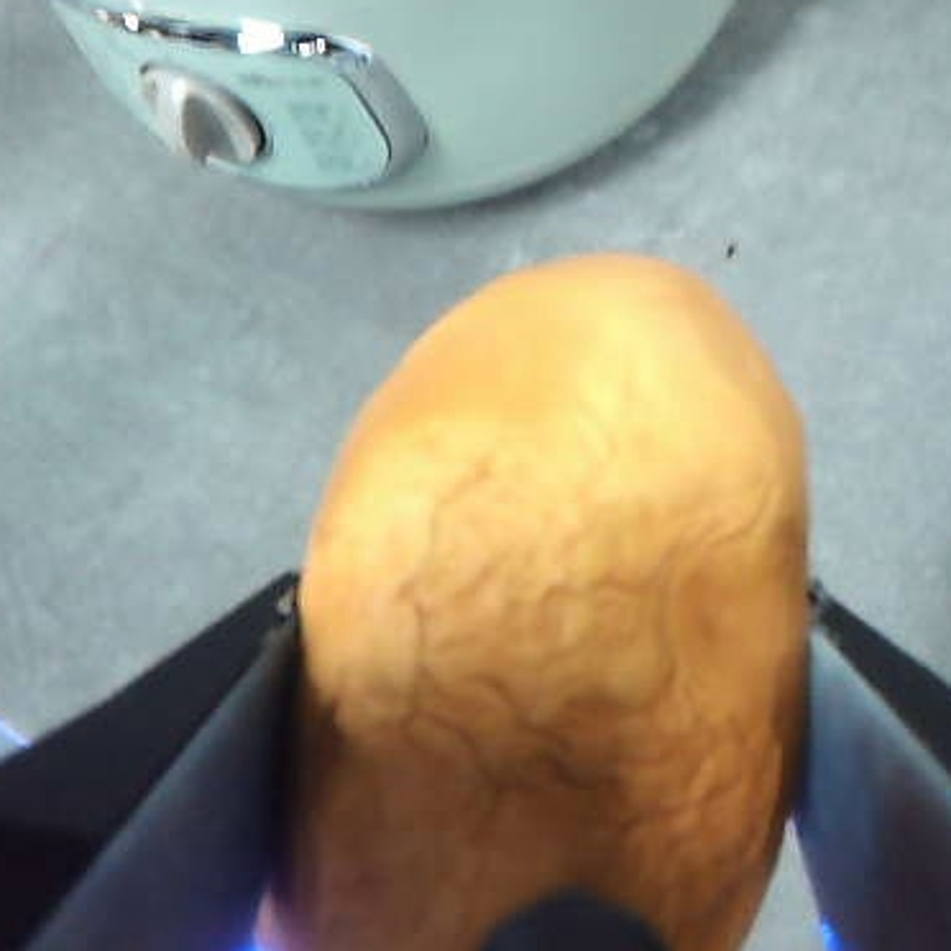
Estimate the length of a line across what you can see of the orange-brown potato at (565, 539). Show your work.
Real span ~ 6.1 cm
Edges: (521, 907), (599, 257)
Span in pixels = sqrt((599 - 521)**2 + (907 - 257)**2) = 655 px
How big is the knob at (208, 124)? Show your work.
Real span ~ 3.9 cm
Edges: (141, 91), (262, 151)
Span in pixels = sqrt((262 - 141)**2 + (151 - 91)**2) = 135 px
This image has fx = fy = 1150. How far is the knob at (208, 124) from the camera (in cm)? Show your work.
Depth = focal length * real span / span in pixels = 1150 * 3.9 / 135 = 33.2 cm
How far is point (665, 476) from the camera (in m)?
0.101
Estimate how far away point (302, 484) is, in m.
0.390
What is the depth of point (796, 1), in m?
0.427
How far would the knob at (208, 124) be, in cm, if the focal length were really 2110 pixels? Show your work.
Depth = focal length * real span / span in pixels = 2110 * 3.9 / 135 = 61.0 cm
